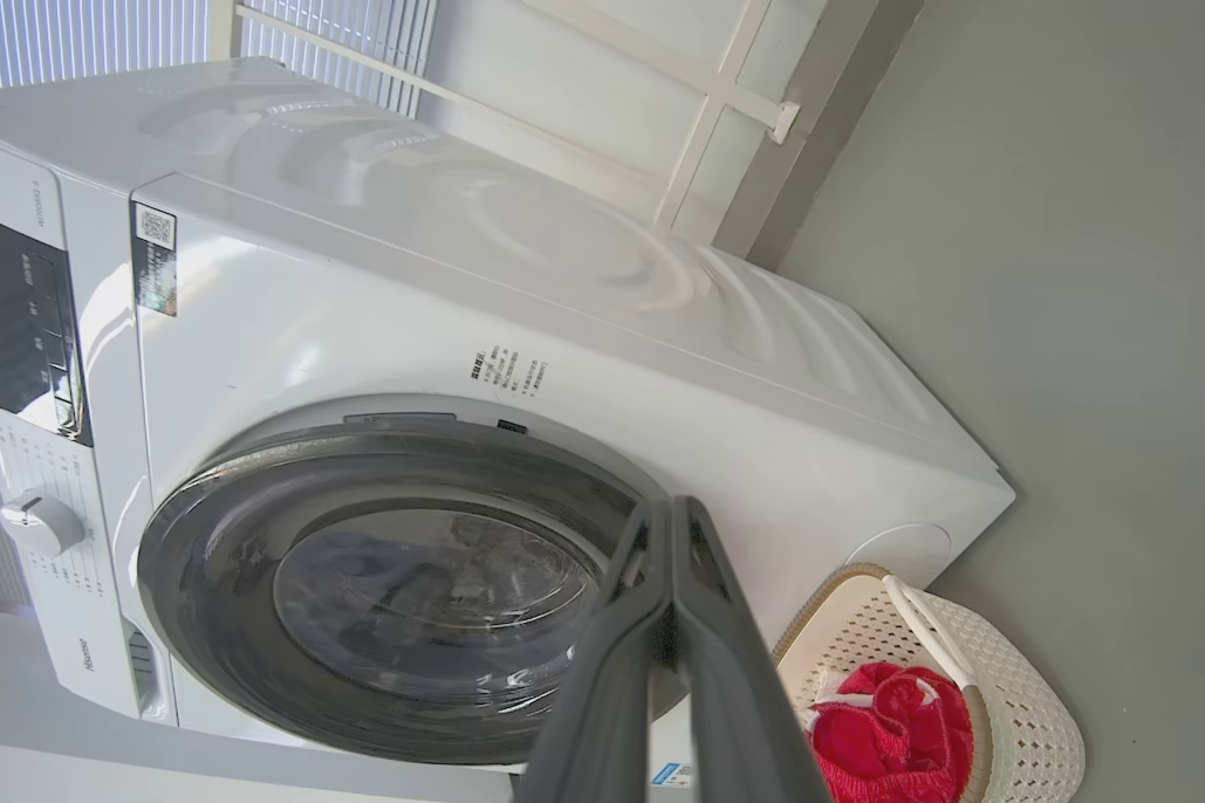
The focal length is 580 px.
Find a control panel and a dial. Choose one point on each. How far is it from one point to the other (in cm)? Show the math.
Control panel: at (15, 316), depth ~ 33.8 cm
Dial: at (42, 523), depth ~ 40.3 cm
Difference in the image plane ~ 15.1 cm
Depth difference = 40.3 - 33.8 = 6.5 cm
Straight-line distance = sqrt(difference in the image plane**2 + depth difference**2) = sqrt(15.1**2 + 6.5**2) = 16.4 cm
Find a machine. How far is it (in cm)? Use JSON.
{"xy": [490, 293], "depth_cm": 38.6}
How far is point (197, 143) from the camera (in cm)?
37.9
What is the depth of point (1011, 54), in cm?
61.8
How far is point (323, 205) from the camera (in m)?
0.39
